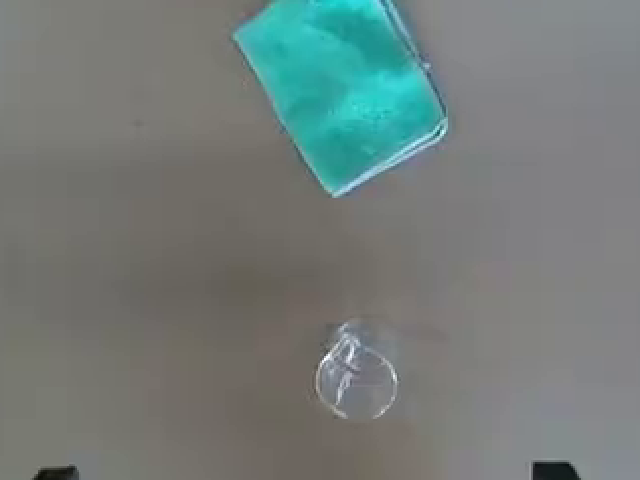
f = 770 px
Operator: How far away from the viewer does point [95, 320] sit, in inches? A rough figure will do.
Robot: Its depth is about 26 in.
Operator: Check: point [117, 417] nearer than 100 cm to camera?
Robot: Yes.
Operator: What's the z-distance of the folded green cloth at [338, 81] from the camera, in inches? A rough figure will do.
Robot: The camera is 22 in from the folded green cloth at [338, 81].
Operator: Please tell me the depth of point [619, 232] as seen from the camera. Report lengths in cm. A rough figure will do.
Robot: Looks like 58 cm.
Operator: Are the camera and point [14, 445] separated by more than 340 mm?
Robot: Yes.
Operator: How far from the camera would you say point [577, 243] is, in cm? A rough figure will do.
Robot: Around 59 cm.
